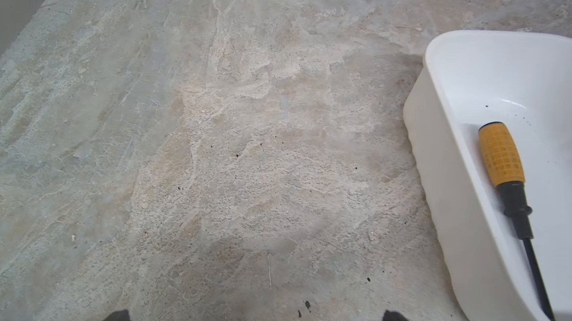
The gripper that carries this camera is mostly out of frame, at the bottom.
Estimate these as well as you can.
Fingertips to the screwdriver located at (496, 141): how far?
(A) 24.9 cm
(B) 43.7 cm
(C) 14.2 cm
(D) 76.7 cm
(A) 24.9 cm
